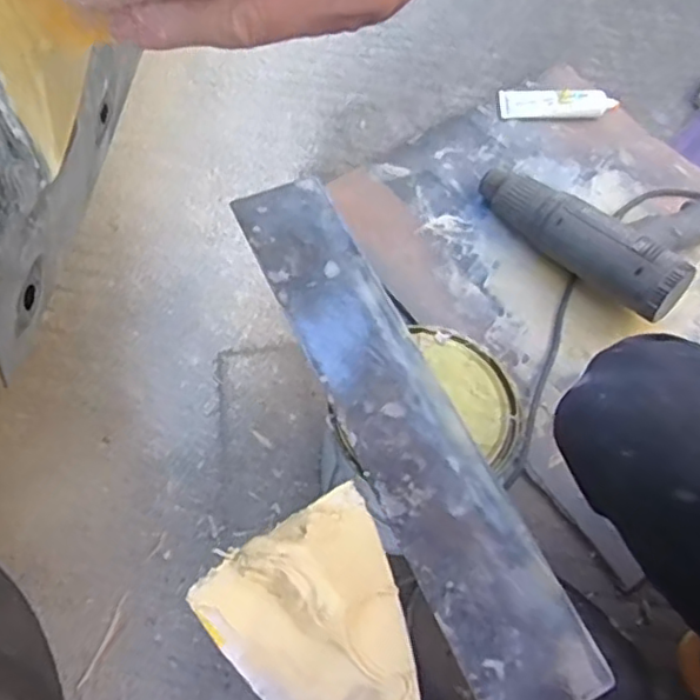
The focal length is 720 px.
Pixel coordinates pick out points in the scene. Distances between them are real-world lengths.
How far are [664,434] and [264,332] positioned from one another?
0.417 metres

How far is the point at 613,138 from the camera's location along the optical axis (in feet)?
3.049

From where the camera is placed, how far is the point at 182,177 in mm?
848

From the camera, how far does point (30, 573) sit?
62.3 cm

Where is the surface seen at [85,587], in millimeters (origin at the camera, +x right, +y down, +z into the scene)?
(-229, 205, 620)

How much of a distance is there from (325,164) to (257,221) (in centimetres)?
28.2

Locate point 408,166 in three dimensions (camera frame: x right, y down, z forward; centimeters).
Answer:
(7.4, -23.2, 89.9)

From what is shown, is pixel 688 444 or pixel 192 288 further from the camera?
pixel 192 288

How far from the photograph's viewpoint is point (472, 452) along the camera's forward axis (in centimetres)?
55.0

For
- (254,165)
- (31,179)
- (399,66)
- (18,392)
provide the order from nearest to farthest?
(31,179), (18,392), (254,165), (399,66)

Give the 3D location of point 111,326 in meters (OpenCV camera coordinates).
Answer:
(-0.253, -0.025, 0.746)

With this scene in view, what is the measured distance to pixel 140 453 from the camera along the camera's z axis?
2.245 feet

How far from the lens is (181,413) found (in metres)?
0.712

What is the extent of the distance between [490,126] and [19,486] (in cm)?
69.3

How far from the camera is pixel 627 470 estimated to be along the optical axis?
19.15 inches

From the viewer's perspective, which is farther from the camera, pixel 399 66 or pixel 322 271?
pixel 399 66

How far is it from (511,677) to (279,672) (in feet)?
0.868

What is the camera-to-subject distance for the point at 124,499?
0.661 meters

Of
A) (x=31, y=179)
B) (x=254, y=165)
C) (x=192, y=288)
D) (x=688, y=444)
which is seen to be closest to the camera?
(x=31, y=179)

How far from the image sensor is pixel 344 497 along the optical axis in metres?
0.286

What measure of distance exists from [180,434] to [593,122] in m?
0.654

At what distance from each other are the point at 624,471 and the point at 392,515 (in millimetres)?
160

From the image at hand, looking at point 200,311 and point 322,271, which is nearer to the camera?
point 322,271
